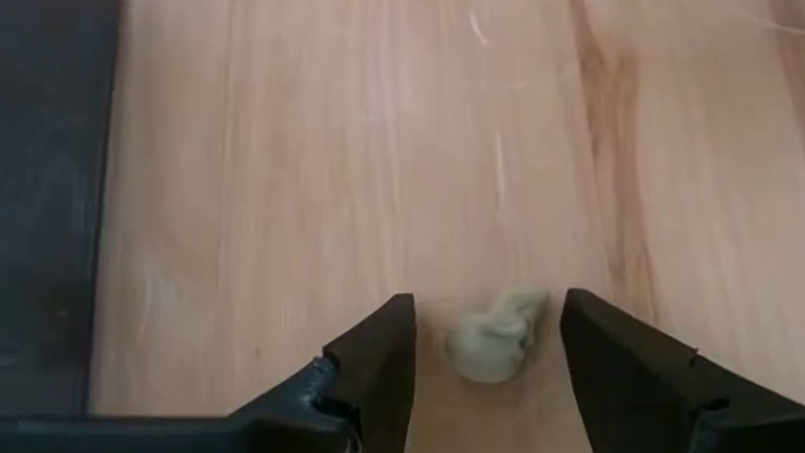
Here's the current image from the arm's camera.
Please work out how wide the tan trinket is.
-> 13 mm
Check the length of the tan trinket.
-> 20 mm
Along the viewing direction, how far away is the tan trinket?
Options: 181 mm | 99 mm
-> 99 mm
